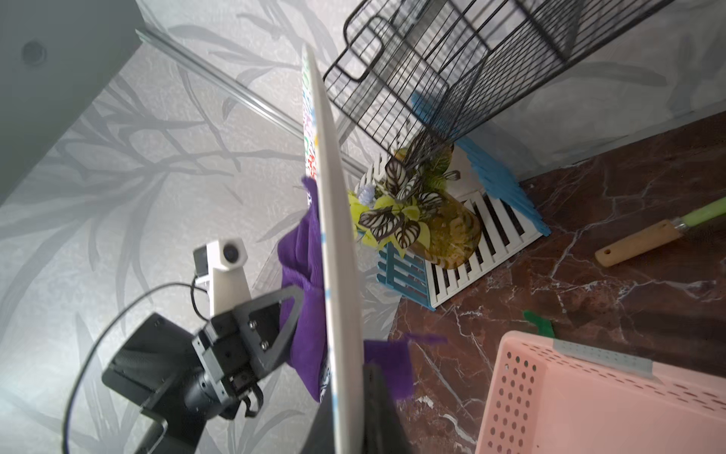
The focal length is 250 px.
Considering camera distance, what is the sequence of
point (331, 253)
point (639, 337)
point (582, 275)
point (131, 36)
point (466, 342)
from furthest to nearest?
point (131, 36) → point (466, 342) → point (582, 275) → point (639, 337) → point (331, 253)

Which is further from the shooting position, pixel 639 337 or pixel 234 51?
pixel 234 51

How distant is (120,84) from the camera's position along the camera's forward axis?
0.645 meters

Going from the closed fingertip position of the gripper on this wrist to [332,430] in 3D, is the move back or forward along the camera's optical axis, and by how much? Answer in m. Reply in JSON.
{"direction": "back", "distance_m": 0.034}

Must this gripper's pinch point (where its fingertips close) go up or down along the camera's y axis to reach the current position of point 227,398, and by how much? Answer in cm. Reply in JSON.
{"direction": "down", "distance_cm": 8.3}

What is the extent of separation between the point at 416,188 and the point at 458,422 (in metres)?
0.379

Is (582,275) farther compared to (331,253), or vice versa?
(582,275)

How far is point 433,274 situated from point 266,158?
56.1 cm

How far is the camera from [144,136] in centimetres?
65.1

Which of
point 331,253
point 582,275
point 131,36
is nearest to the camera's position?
point 331,253

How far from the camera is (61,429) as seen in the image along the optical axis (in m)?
0.533

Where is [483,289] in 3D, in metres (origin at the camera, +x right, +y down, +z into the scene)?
(0.260, 0.115, 0.512)

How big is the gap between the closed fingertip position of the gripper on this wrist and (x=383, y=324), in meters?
0.756

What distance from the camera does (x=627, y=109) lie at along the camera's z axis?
0.388 metres

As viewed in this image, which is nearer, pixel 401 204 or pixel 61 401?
pixel 401 204

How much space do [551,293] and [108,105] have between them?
3.348 feet

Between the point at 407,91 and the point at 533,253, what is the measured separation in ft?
1.226

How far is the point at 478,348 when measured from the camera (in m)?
0.466

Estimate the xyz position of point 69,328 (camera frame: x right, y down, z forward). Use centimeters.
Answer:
(-62.6, 20.3, 55.6)

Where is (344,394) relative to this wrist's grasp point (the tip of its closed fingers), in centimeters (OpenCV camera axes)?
(-0.3, -1.5, -3.6)

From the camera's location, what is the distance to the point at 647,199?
13.47 inches

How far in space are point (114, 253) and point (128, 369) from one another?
0.498m

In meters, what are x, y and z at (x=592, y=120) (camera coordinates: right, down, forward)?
(0.397, -0.168, 0.424)

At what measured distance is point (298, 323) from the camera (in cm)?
22.3

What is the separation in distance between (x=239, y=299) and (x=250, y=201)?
1.646 feet

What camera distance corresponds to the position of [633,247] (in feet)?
1.032

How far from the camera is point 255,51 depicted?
1.943 feet
